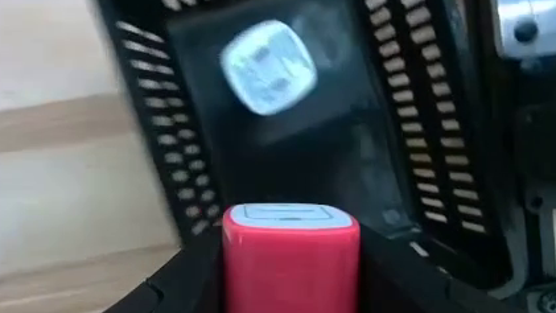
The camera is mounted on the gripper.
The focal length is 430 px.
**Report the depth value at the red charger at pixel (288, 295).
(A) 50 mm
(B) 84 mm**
B

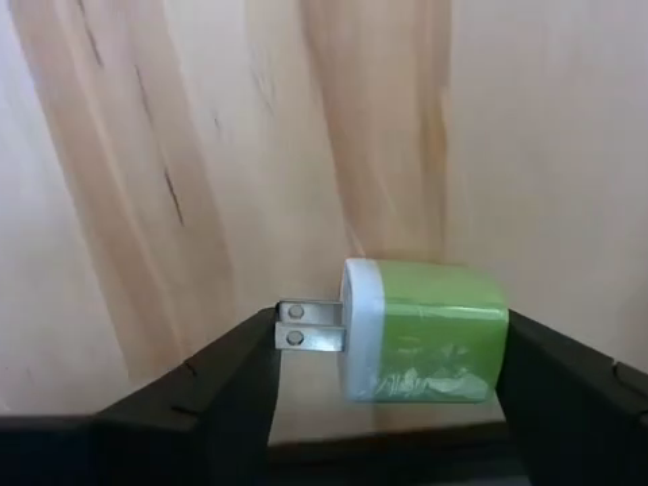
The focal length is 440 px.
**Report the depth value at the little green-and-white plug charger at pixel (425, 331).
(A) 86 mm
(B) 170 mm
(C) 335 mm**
A

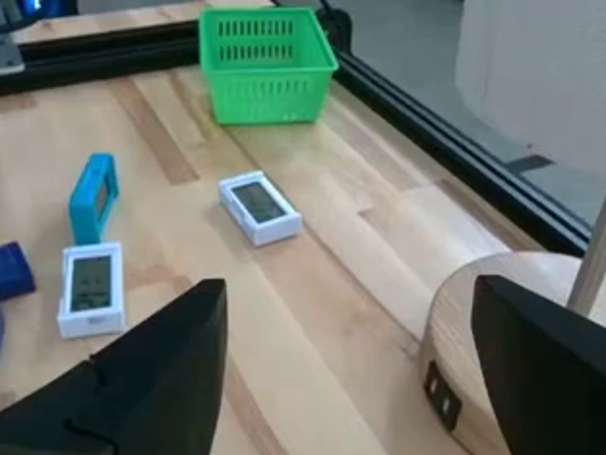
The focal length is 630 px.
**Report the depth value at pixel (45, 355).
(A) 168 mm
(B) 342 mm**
B

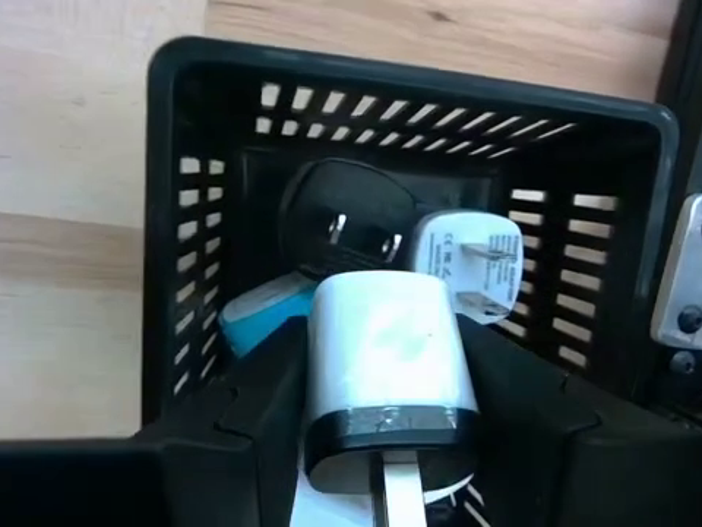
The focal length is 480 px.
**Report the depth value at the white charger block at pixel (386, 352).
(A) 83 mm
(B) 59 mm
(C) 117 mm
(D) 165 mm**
A

